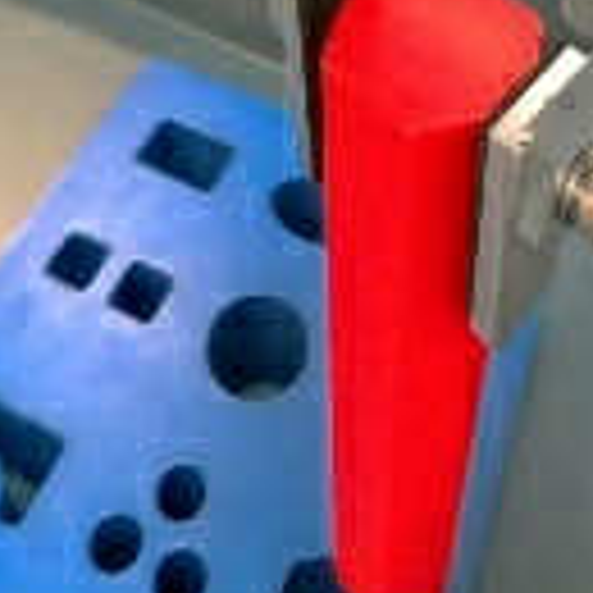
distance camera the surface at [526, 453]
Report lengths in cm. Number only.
34
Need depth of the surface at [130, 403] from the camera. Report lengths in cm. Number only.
29
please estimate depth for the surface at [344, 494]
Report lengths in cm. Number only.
18
